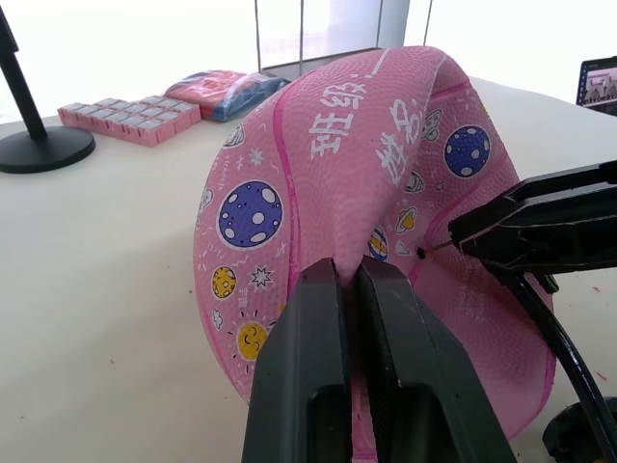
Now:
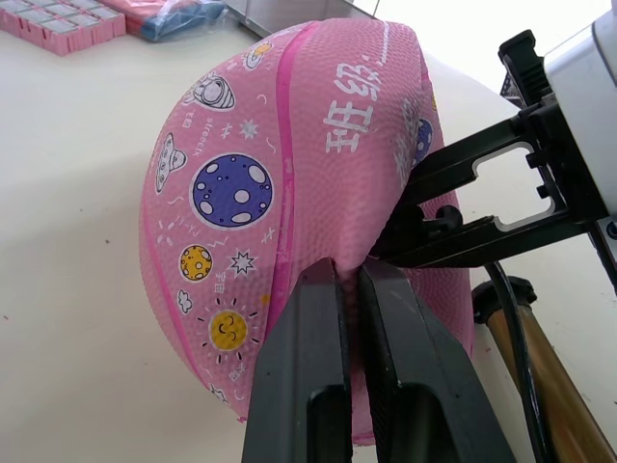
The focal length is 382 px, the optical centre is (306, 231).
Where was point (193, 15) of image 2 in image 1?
[254, 93]
